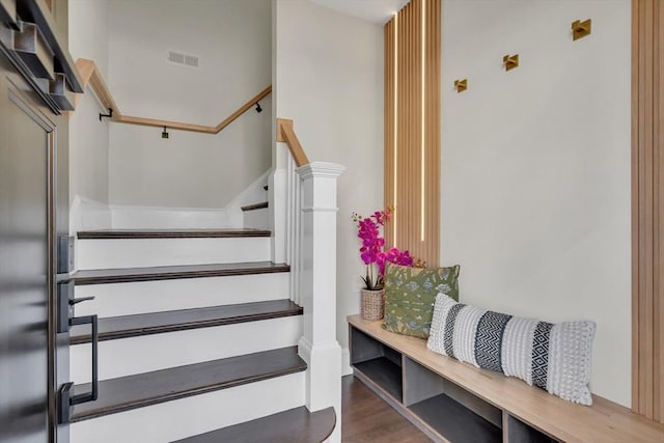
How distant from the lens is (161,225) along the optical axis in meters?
2.97

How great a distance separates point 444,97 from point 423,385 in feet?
5.88

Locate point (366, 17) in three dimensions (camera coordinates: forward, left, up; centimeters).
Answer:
(252, -27, 161)

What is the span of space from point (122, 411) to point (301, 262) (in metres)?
0.94

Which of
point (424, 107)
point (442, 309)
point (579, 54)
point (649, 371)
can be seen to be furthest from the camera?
point (424, 107)

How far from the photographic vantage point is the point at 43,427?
68 centimetres

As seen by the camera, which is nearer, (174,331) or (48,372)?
(48,372)

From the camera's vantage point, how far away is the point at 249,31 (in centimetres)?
338

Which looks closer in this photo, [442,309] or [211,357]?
[211,357]

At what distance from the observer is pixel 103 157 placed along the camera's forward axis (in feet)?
8.36

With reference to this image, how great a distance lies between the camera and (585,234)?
1.38 metres

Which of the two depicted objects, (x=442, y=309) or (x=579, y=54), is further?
(x=442, y=309)

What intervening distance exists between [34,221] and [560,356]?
1773 mm

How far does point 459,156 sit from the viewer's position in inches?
77.6

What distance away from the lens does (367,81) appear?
8.48ft

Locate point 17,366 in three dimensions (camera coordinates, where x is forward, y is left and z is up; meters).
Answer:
(0.55, 0.54, -0.25)

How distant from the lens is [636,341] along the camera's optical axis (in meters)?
1.22

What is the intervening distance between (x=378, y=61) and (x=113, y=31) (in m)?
2.42

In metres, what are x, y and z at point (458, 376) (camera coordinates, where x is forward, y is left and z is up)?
(1.50, -0.59, -0.73)

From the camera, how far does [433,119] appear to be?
2150mm

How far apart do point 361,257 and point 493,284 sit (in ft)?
3.12

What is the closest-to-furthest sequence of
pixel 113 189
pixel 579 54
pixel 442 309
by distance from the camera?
pixel 579 54 → pixel 442 309 → pixel 113 189

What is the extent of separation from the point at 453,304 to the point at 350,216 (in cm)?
103
